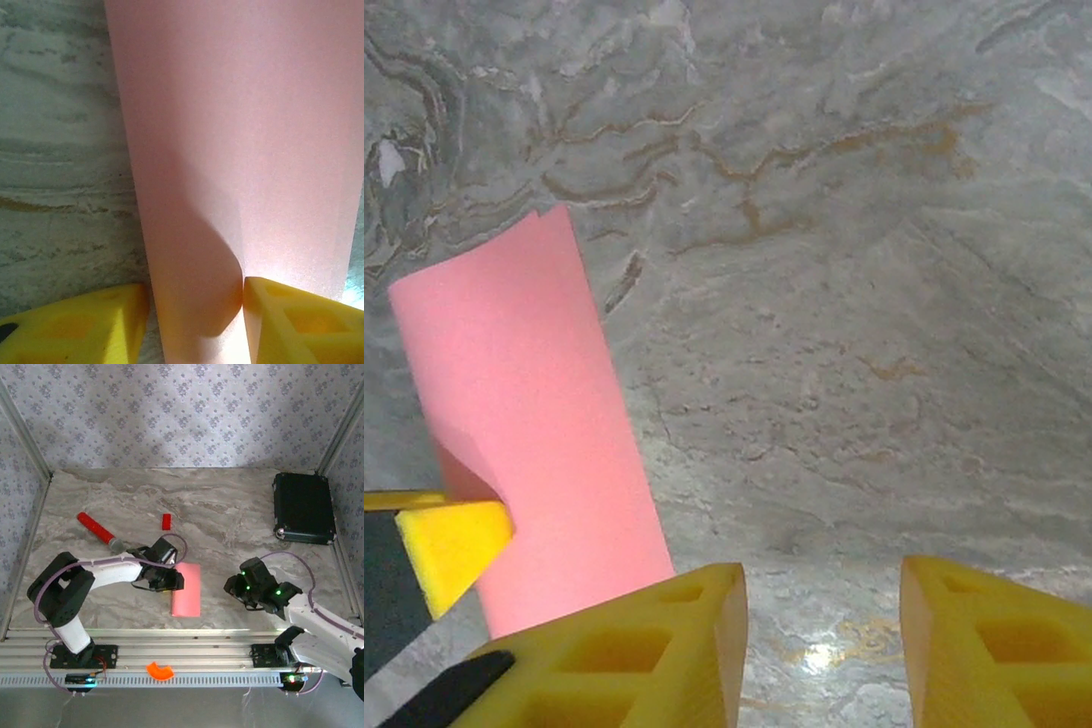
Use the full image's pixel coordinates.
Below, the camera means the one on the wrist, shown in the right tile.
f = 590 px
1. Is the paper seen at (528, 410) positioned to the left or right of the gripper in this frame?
left
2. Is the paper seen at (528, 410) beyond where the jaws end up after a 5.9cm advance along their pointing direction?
yes
